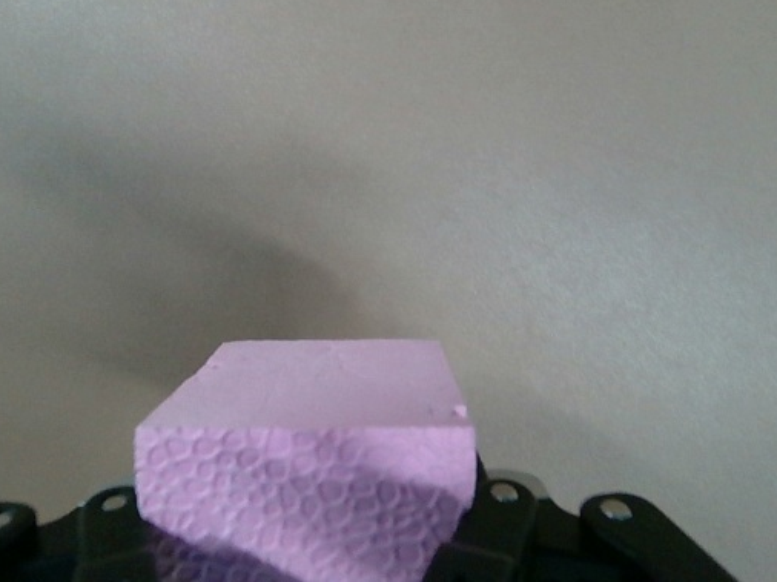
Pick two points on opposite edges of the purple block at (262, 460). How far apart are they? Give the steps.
True size ≈ 6.0 cm
Endpoints: (135, 460), (475, 460)
Apparent size = 475 - 135 = 340 px
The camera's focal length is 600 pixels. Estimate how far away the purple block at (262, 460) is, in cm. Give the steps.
Depth = focal length · true size / apparent size = 600 · 6.0 / 340 = 10.6 cm
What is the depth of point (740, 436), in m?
0.25
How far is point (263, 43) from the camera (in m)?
0.26
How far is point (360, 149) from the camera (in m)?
0.26
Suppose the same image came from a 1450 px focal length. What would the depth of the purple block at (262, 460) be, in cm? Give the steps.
Depth = focal length · true size / apparent size = 1450 · 6.0 / 340 = 25.6 cm
